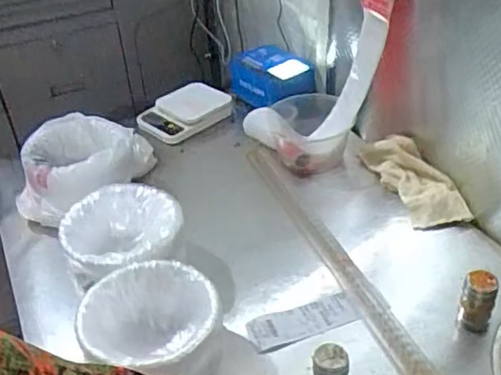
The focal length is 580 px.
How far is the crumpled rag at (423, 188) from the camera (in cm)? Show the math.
Opposite edges: (358, 147), (473, 218)
Physical span ≈ 23.2 cm
Span in pixels = √((473 - 358)² + (218 - 147)²) = 135 px
Distance = focal length × physical span / span in pixels = 580 × 23.2 / 135 = 99.7 cm
